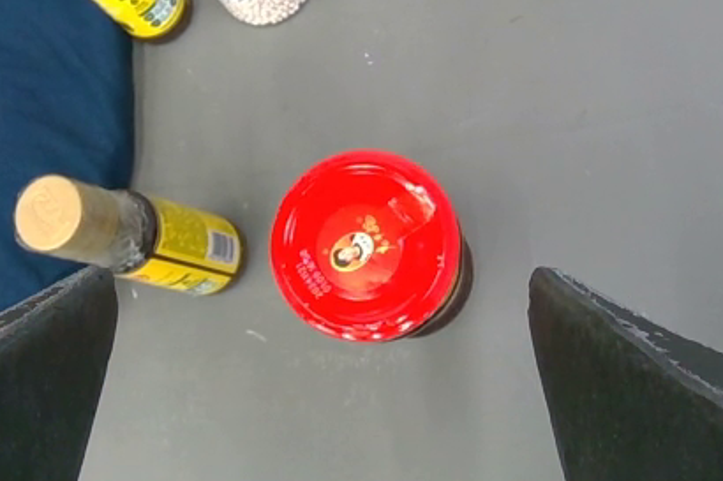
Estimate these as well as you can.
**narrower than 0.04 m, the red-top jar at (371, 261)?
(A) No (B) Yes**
(A) No

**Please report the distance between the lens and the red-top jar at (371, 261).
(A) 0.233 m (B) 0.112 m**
(A) 0.233 m

